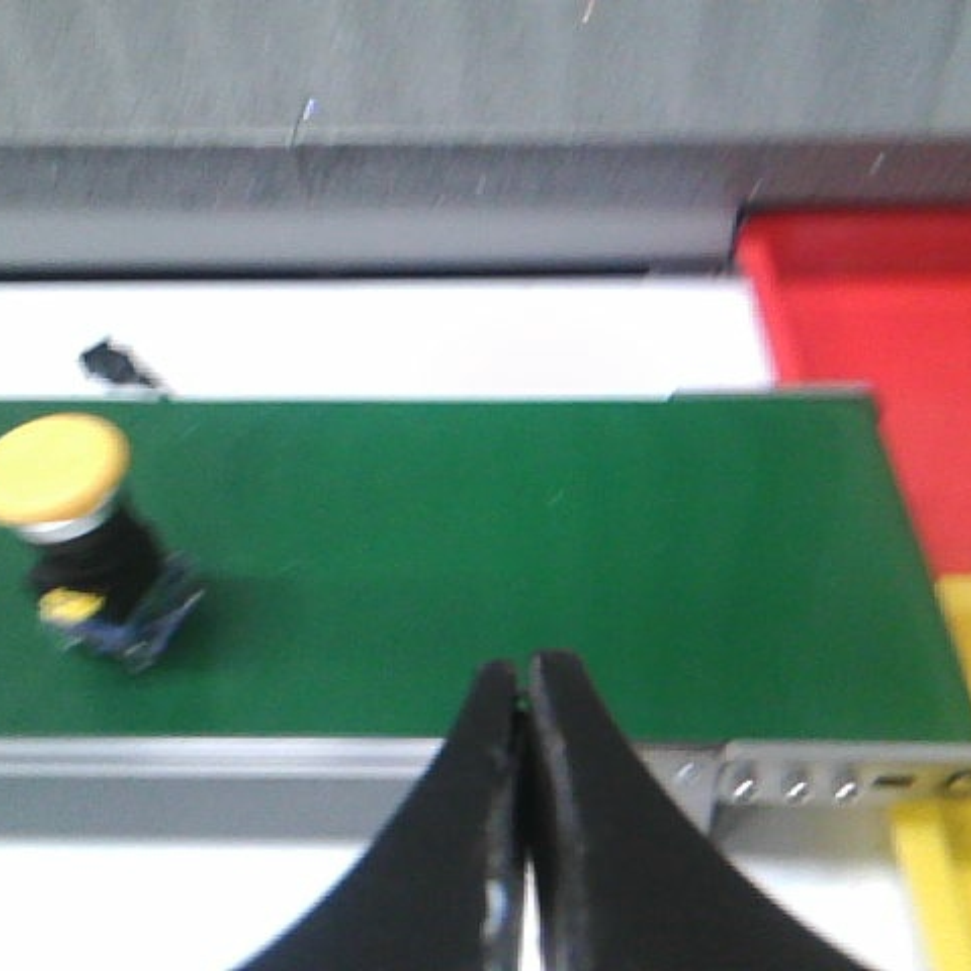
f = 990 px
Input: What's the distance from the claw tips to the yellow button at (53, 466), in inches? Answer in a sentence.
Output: From the end effector fingertips to the yellow button at (53, 466) it is 7.9 inches.
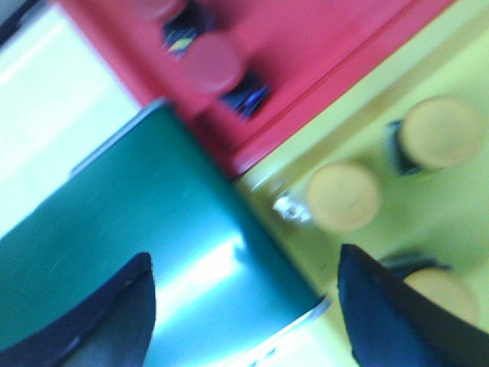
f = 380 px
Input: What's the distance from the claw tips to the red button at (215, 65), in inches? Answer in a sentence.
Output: From the end effector fingertips to the red button at (215, 65) it is 5.5 inches.
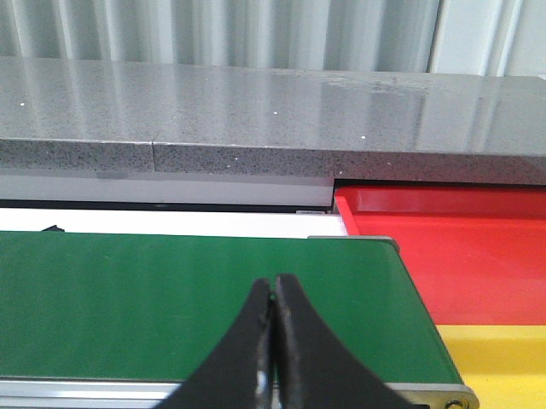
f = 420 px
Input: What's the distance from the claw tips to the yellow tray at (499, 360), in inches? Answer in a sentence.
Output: From the end effector fingertips to the yellow tray at (499, 360) it is 10.9 inches.
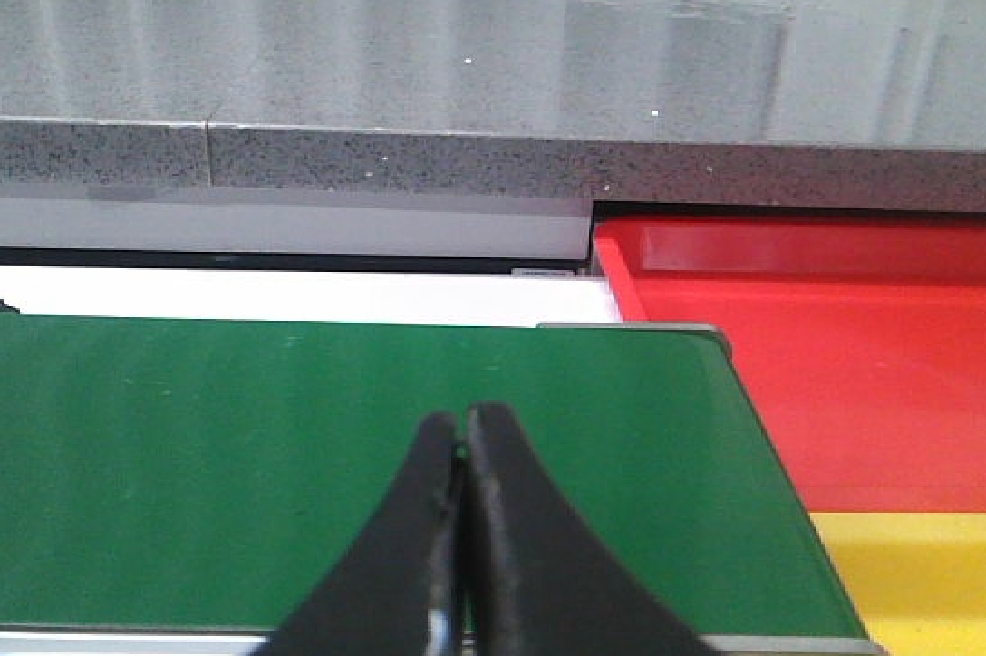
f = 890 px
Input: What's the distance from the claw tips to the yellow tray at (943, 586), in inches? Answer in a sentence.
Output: From the end effector fingertips to the yellow tray at (943, 586) it is 10.8 inches.
